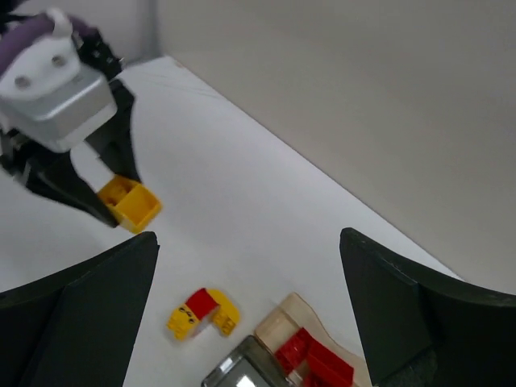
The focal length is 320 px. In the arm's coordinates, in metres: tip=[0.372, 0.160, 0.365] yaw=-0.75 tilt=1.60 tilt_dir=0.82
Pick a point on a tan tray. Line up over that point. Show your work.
Tan tray: pixel (284, 320)
Where the gripper would land: (212, 386)
Gap right in the image ≈ 0.096 m
Gap up in the image ≈ 0.086 m
Image right, in the arm's axes = (cos(yaw), sin(yaw)) = (cos(-0.75), sin(-0.75)) = (0.732, -0.682)
Image up, in the arm's axes = (-sin(yaw), cos(yaw)) = (0.682, 0.732)
Move = gap right · image right + gap up · image up = 0.096 · (0.732, -0.682) + 0.086 · (0.682, 0.732) = (0.129, -0.003) m
Target = tip + move = (0.372, 0.160) + (0.129, -0.003) = (0.501, 0.157) m
Distance to move = √(0.129² + (-0.003)²) = 0.129 m
Lined up before the move (within 0.02 m)? 0.129 ≥ 0.02, so no
